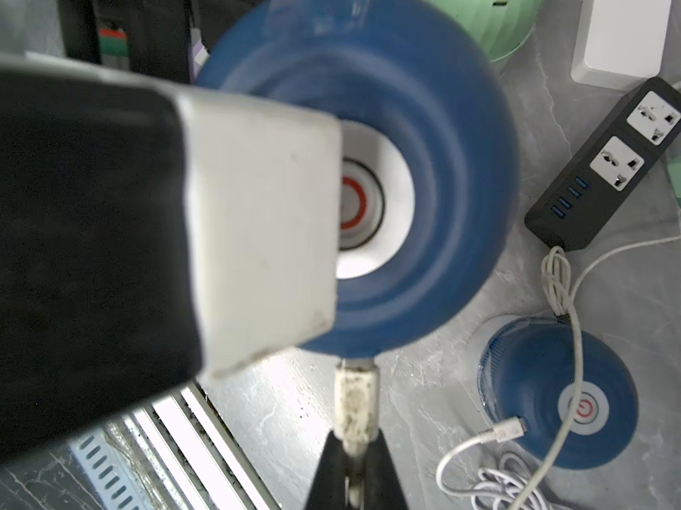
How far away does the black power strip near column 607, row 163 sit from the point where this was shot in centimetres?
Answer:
28.6 centimetres
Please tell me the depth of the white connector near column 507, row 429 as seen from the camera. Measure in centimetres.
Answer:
20.4 centimetres
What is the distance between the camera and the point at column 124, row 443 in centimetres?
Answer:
33.7 centimetres
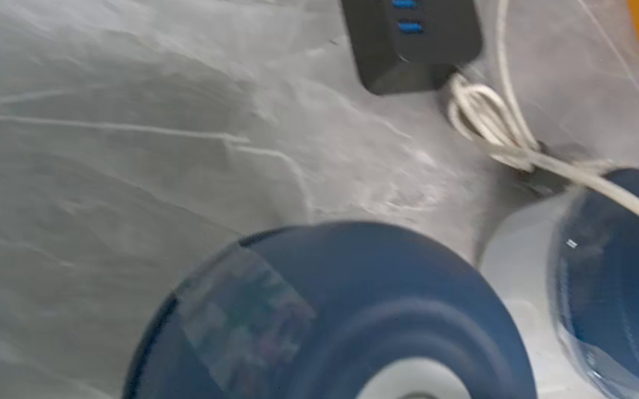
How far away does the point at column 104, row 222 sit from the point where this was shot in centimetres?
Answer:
18.8 centimetres
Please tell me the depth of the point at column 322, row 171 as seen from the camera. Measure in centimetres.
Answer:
21.7 centimetres
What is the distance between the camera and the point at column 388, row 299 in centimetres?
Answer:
8.7 centimetres
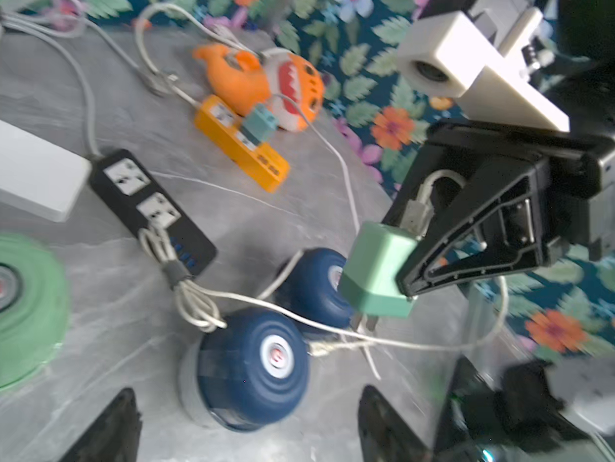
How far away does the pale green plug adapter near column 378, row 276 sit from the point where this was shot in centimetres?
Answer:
18.0 centimetres
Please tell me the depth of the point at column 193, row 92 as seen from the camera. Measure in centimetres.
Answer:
50.3 centimetres
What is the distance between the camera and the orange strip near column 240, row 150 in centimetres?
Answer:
48.1 centimetres
